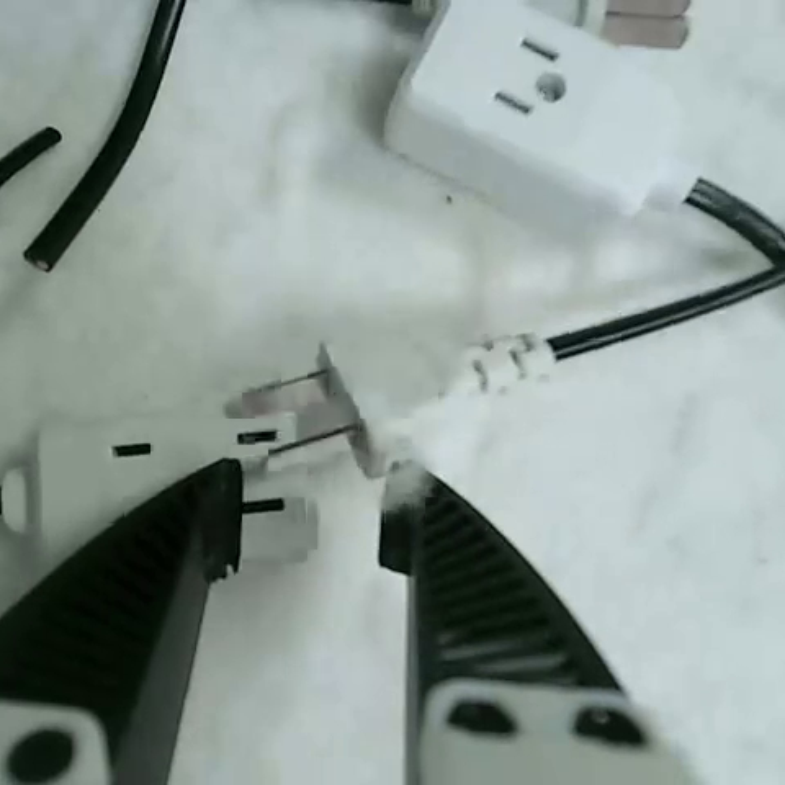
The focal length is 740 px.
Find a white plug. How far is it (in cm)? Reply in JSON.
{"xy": [515, 105], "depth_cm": 12.9}
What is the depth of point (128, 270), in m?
0.149
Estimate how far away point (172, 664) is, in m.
0.100
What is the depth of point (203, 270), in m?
0.148
